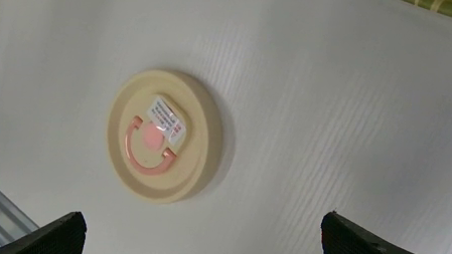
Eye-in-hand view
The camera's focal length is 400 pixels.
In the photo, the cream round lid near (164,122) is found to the left of the gripper.
